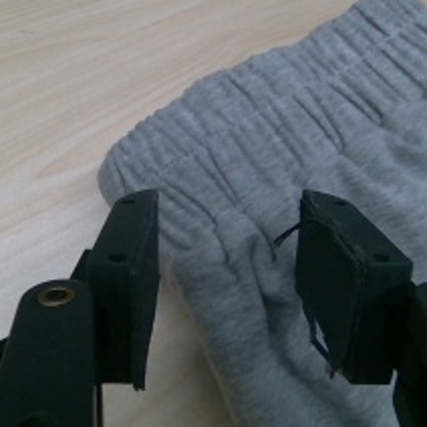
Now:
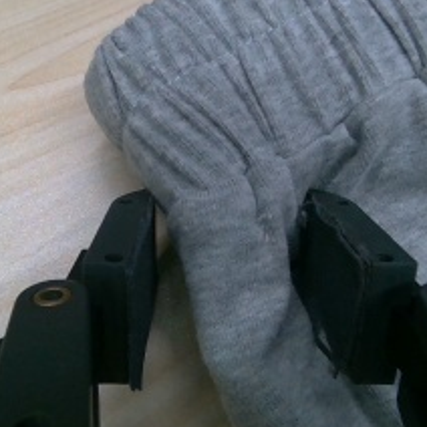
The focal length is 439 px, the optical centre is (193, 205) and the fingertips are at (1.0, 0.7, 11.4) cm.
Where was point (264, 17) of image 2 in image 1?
[225, 119]
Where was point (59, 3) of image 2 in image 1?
[71, 104]
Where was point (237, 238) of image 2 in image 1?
[213, 281]
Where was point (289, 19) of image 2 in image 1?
[243, 119]
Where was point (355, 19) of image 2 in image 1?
[291, 116]
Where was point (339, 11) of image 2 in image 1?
[279, 111]
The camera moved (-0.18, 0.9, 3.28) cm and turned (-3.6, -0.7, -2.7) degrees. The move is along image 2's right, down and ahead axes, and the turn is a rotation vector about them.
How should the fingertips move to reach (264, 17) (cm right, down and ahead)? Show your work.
Same point in image 1: (225, 119)
Lens distortion: small
Without the rotation = (225, 119) rotated by (3.6, 0.7, 2.7) degrees = (236, 92)
Shift in y = 92 - 17 = 75 px
Pixels from centre = 92 - 205 = -113 px
Depth = (focal length · move down - pixels from centre · move ahead) / shift = (439 · 0.9 - (-113) · 3.28) / 75 = (395.1 - (-370.64)) / 75 = 765.74 / 75 = 10.2 cm
Right of the camera = (x - centre x) · depth / focal length = (264 - 193) · 10.2 / 439 = 1.6 cm
Down from the camera = (y - centre y) · depth / focal length = (17 - 205) · 10.2 / 439 = -4.4 cm
From the fingertips = (right, down, depth) - fingertips = (1.6, -4.4, 10.2) - (1.0, 0.7, 11.4) = (0.6, -5.1, -1.2) cm
Would closing now pinch that exact spot? no
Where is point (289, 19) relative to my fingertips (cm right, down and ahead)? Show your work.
Same point in image 1: (243, 119)
Lens distortion: small
Without the rotation = (243, 119) rotated by (3.6, 0.7, 2.7) degrees = (254, 92)
Shift in y = 92 - 19 = 73 px
Pixels from centre = 92 - 205 = -113 px
Depth = (focal length · move down - pixels from centre · move ahead) / shift = (439 · 0.9 - (-113) · 3.28) / 73 = (395.1 - (-370.64)) / 73 = 765.74 / 73 = 10.5 cm
Right of the camera = (x - centre x) · depth / focal length = (289 - 193) · 10.5 / 439 = 2.3 cm
Down from the camera = (y - centre y) · depth / focal length = (19 - 205) · 10.5 / 439 = -4.4 cm
From the fingertips = (right, down, depth) - fingertips = (2.3, -4.4, 10.5) - (1.0, 0.7, 11.4) = (1.3, -5.1, -0.9) cm
Would closing now pinch that exact spot? no
